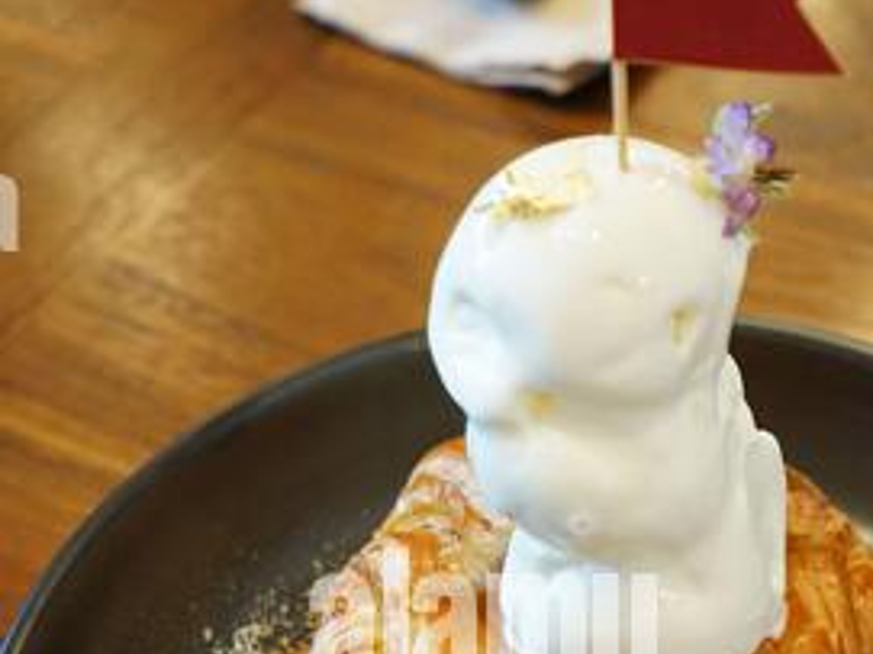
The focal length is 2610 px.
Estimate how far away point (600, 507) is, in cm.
52.4
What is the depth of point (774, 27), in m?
0.477
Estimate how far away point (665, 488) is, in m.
0.524
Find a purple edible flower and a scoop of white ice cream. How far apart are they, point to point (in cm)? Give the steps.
Purple edible flower: at (742, 162), depth ~ 48.9 cm
Scoop of white ice cream: at (610, 410), depth ~ 51.1 cm
Difference in the image plane ~ 5.0 cm
Depth difference = 51.1 - 48.9 = 2.2 cm
Distance = sqrt(difference in the image plane**2 + depth difference**2) = sqrt(5.0**2 + 2.2**2) = 5.5 cm
